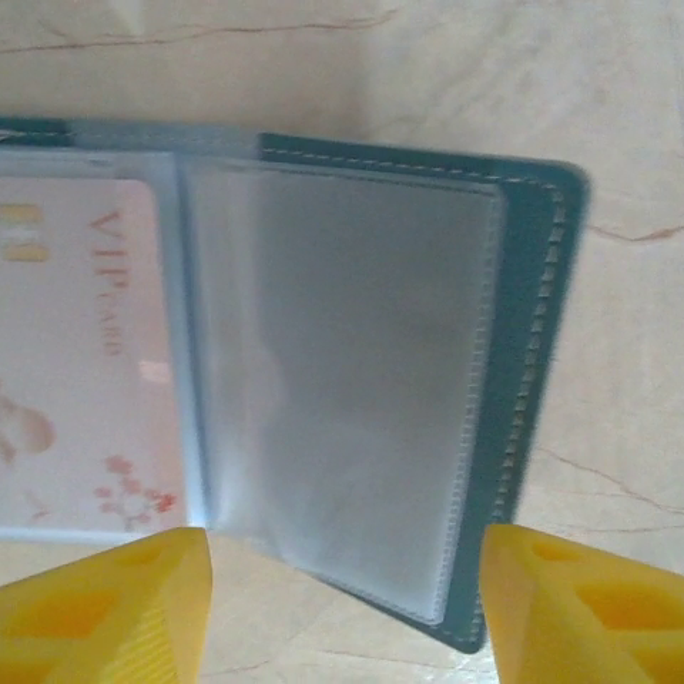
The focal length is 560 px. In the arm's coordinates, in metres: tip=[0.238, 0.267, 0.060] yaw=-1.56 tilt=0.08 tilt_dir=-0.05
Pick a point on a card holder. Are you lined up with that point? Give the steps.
Card holder: pixel (337, 312)
Going straight down, the gripper lands at: (342, 455)
Offset right in the image ~ -0.001 m
Offset up in the image ~ 0.031 m
Image right, in the arm's axes = (cos(yaw), sin(yaw)) = (cos(-1.56), sin(-1.56)) = (0.011, -1.000)
Image up, in the arm's axes = (-sin(yaw), cos(yaw)) = (1.000, 0.011)
Move = offset right * image right + offset up * image up = -0.001 * (0.011, -1.000) + 0.031 * (1.000, 0.011) = (0.031, 0.001) m
Target = tip + move = (0.238, 0.267) + (0.031, 0.001) = (0.269, 0.268) m
Distance to move = sqrt(0.031**2 + 0.001**2) = 0.031 m
Lined up (within 0.02 m)? 0.031 >= 0.02, so no
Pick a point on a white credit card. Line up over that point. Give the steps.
White credit card: pixel (26, 298)
Going straight down, the gripper lands at: (342, 455)
Offset right in the image ~ -0.065 m
Offset up in the image ~ 0.035 m
Image right, in the arm's axes = (cos(yaw), sin(yaw)) = (cos(-1.56), sin(-1.56)) = (0.011, -1.000)
Image up, in the arm's axes = (-sin(yaw), cos(yaw)) = (1.000, 0.011)
Move = offset right * image right + offset up * image up = -0.065 * (0.011, -1.000) + 0.035 * (1.000, 0.011) = (0.034, 0.065) m
Target = tip + move = (0.238, 0.267) + (0.034, 0.065) = (0.272, 0.332) m
Distance to move = sqrt(0.034**2 + 0.065**2) = 0.073 m
Lined up already (within 0.02 m)? 0.073 >= 0.02, so no
